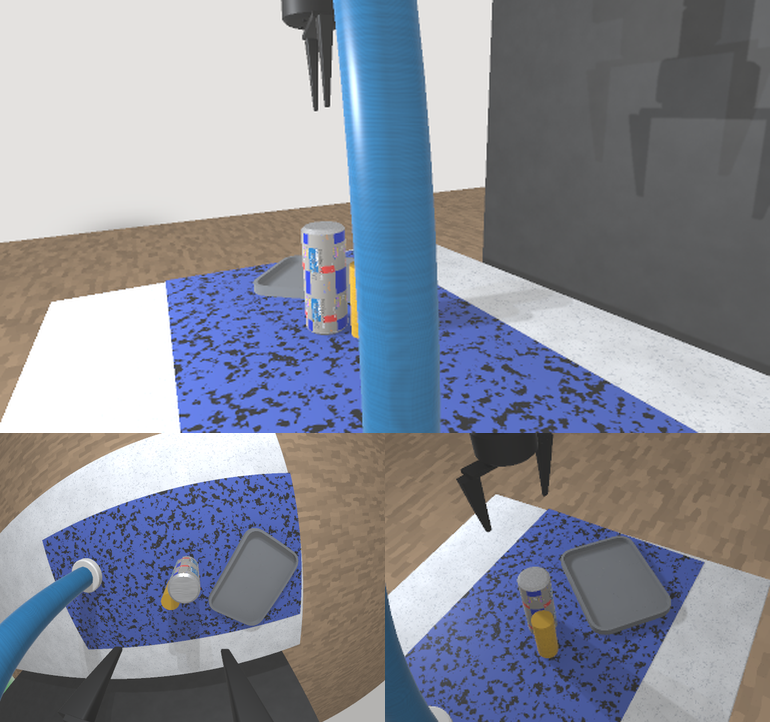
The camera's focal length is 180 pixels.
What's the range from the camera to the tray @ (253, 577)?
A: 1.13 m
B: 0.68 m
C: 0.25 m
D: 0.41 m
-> D
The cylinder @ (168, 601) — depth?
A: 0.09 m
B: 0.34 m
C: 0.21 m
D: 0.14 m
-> B
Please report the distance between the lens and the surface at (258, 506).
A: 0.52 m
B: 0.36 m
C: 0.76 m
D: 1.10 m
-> B
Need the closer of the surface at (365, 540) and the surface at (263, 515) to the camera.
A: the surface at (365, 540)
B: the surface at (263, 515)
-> B
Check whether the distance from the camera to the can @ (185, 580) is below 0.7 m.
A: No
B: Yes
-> B
